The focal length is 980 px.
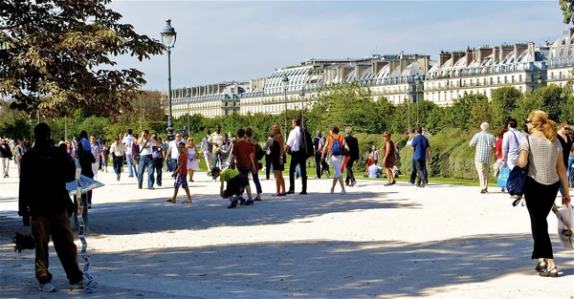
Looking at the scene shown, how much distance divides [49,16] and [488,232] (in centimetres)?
814

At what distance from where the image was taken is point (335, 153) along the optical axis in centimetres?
2206

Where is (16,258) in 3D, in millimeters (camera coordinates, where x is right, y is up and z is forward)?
(-3504, -1414, 12672)

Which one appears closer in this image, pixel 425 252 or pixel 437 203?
pixel 425 252

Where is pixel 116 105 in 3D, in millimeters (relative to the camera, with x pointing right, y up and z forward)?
(-2844, 733, 16281)

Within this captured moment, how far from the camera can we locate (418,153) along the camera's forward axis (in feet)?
78.8

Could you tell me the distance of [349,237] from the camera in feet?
46.4

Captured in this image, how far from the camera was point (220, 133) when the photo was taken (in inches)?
1390

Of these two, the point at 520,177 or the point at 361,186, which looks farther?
the point at 361,186

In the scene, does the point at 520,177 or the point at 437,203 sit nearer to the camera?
the point at 520,177

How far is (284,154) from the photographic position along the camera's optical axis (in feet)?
77.6

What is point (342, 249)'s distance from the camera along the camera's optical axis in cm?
1273

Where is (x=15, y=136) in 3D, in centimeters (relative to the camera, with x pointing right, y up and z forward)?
(-2036, 101, 7338)

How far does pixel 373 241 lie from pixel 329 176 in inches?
780

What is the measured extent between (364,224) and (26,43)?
6196 millimetres

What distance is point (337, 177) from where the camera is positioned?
2228 centimetres

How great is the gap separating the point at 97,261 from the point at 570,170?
615 inches

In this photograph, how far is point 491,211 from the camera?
17422 mm

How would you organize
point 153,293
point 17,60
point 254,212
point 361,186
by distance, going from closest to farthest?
point 153,293 < point 17,60 < point 254,212 < point 361,186

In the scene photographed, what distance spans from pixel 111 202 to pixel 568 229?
45.6 feet

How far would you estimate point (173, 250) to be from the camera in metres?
13.2

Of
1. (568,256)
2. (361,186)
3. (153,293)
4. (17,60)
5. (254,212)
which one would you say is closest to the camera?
(153,293)

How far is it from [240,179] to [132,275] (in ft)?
29.4
